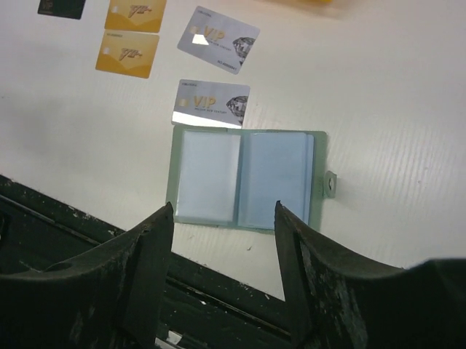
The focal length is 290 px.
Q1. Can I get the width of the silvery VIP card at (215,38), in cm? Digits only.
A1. 5.3

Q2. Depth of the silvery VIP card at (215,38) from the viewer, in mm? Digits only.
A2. 317

